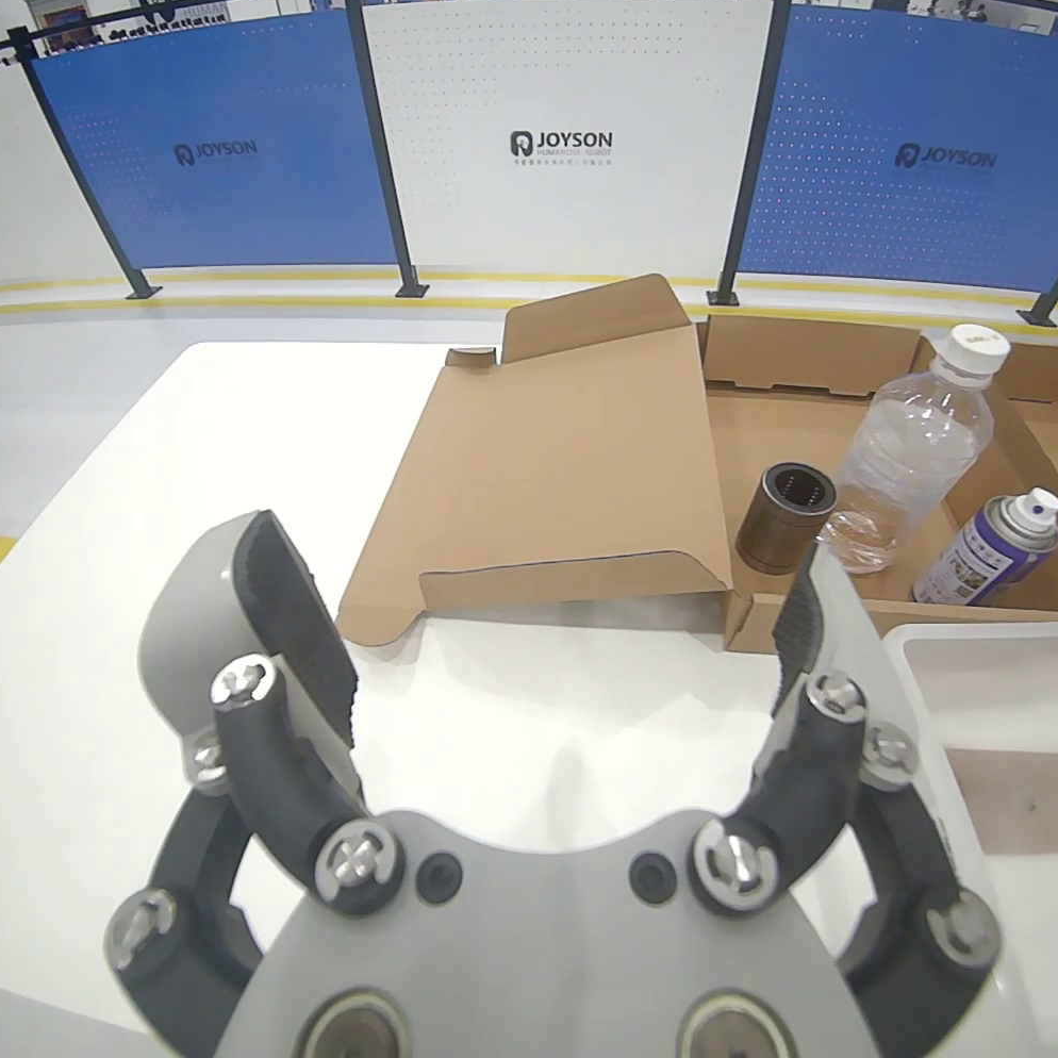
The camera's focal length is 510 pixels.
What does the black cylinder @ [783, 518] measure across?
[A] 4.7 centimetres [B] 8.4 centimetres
A
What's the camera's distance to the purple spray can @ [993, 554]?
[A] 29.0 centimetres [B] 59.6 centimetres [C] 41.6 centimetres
A
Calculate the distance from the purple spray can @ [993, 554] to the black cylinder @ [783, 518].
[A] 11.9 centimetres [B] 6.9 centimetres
A
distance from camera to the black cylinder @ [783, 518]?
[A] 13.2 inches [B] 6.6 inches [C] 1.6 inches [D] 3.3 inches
A
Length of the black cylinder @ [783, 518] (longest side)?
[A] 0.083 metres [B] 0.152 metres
A
